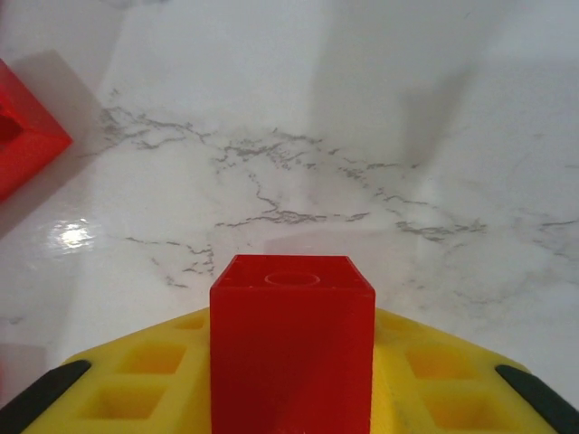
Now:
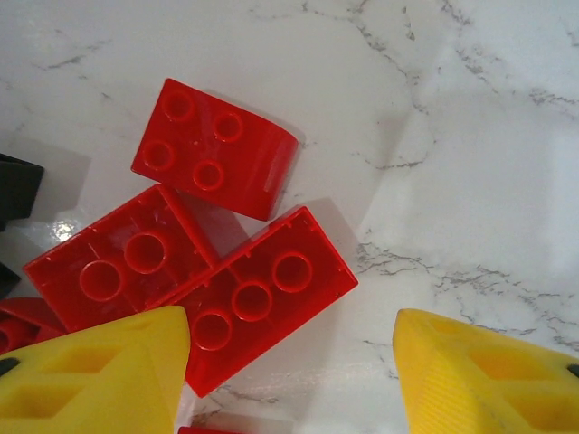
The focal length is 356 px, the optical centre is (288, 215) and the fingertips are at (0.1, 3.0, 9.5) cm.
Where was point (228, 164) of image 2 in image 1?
out of view
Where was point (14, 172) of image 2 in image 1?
out of view
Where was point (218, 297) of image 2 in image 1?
out of view
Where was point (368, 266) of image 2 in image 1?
[119, 138]
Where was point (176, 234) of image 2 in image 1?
out of view
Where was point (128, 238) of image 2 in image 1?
out of view
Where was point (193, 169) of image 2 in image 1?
out of view
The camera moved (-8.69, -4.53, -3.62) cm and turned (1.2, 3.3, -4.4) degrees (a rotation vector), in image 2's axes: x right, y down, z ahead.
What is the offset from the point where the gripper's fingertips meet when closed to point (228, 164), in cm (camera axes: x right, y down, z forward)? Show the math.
Match in image 1: out of view, so can't triangulate
Estimated depth ≈ 11.1 cm
Right of the camera = (x - centre x) * depth / focal length = (228 - 288) * 11.1 / 356 = -1.9 cm
Down from the camera = (y - centre y) * depth / focal length = (164 - 215) * 11.1 / 356 = -1.6 cm
Offset = (right, down, depth) - fingertips = (-1.9, -1.6, 11.1) - (0.1, 3.0, 9.5) = (-2.0, -4.6, 1.6) cm
Between the fingers? no
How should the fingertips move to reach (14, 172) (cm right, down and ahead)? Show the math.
Match in image 1: out of view, so can't triangulate
Estimated depth ≈ 11.1 cm
Right of the camera ≈ -8.7 cm
Down from the camera ≈ -1.4 cm
Offset = (right, down, depth) - fingertips = (-8.7, -1.4, 11.1) - (0.1, 3.0, 9.5) = (-8.8, -4.4, 1.6) cm
Between the fingers? no
